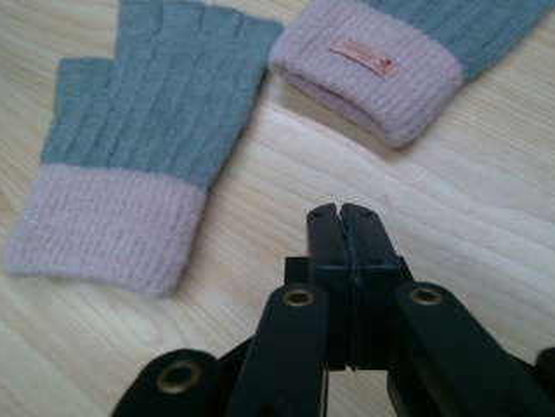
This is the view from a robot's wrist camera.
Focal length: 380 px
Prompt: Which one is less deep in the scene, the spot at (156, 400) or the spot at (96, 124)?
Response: the spot at (156, 400)

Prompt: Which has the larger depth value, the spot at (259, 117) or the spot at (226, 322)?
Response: the spot at (259, 117)

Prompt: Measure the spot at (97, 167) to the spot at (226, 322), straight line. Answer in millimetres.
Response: 94 millimetres

